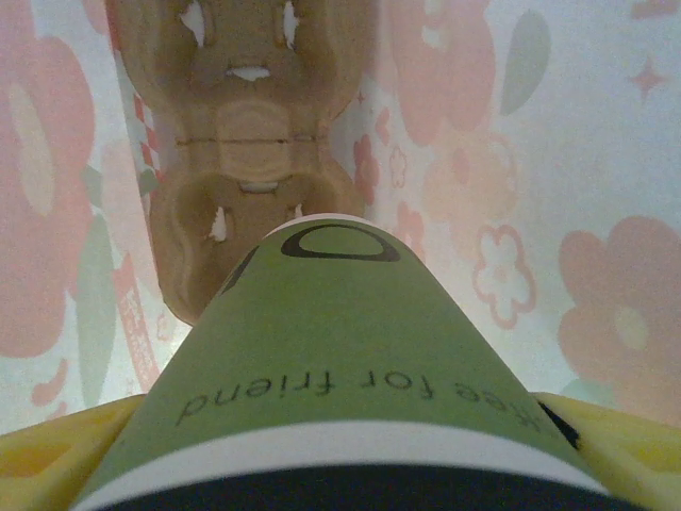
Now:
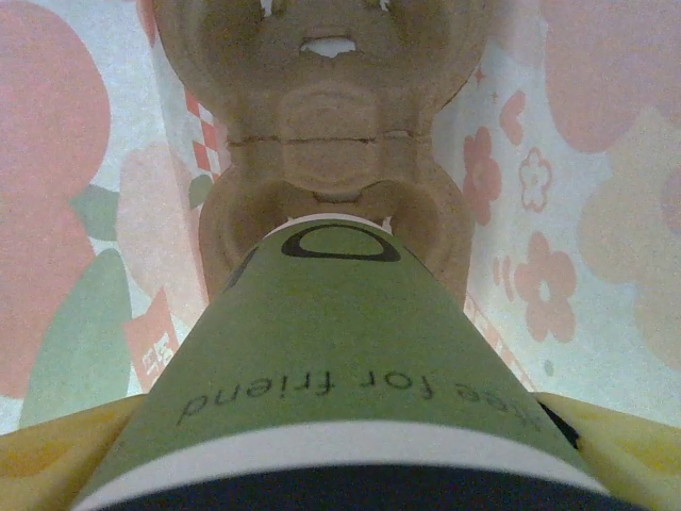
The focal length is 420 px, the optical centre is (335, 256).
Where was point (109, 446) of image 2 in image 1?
on the gripper
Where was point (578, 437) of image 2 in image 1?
on the gripper
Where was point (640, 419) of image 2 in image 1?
on the gripper
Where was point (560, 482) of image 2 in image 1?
on the gripper
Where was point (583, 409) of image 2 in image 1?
on the gripper
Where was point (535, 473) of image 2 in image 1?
on the gripper
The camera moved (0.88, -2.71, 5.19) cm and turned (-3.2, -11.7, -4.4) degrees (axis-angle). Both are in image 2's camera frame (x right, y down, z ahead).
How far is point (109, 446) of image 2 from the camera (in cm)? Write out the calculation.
Match in image 1: it moves with the camera, so can't triangulate
Depth by eye ≈ 7.0 cm
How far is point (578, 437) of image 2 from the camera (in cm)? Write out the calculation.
Match in image 1: it moves with the camera, so can't triangulate
Depth by eye ≈ 7.1 cm
